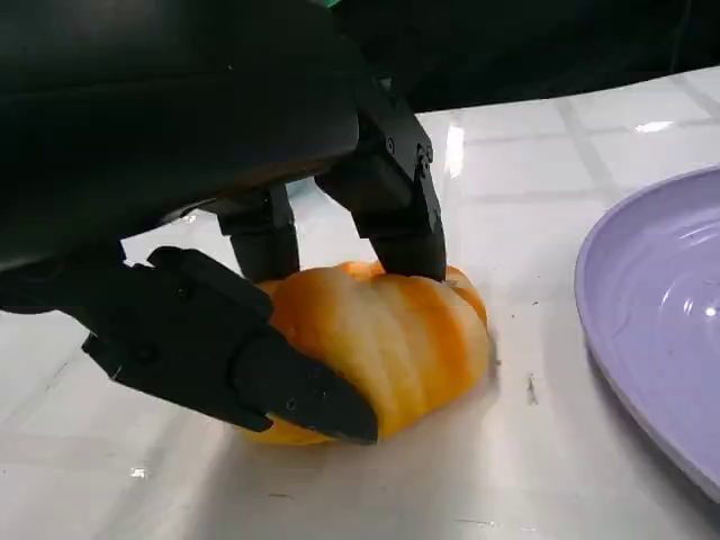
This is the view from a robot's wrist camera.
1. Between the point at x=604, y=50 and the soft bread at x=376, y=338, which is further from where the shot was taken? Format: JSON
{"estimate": "point at x=604, y=50"}
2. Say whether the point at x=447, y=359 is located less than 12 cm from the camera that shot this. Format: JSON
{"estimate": false}
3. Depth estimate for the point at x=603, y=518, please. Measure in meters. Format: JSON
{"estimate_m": 0.12}
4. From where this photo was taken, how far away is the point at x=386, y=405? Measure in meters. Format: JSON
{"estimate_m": 0.13}
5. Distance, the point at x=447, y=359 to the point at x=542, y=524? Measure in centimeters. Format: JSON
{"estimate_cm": 5}
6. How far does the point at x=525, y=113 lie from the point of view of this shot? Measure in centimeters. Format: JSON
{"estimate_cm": 38}
